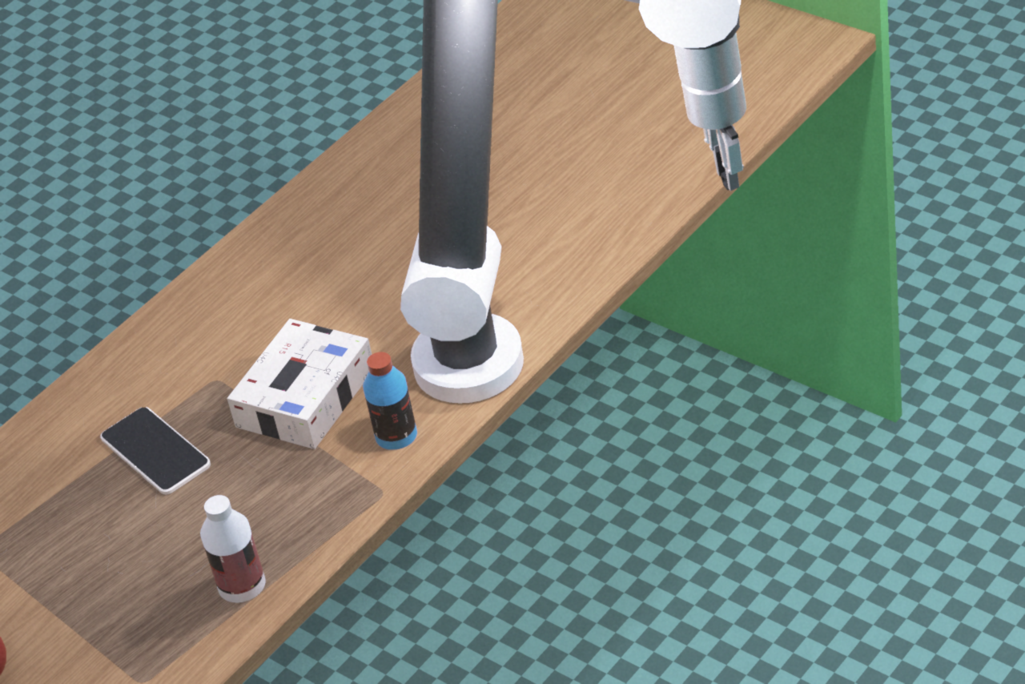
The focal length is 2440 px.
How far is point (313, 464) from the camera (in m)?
3.072
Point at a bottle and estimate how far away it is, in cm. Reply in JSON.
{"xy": [231, 552], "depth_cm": 285.8}
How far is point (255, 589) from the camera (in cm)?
291.4
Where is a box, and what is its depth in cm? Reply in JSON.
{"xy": [300, 384], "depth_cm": 310.6}
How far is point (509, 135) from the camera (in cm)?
351.6
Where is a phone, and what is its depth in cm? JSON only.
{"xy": [155, 450], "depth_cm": 311.8}
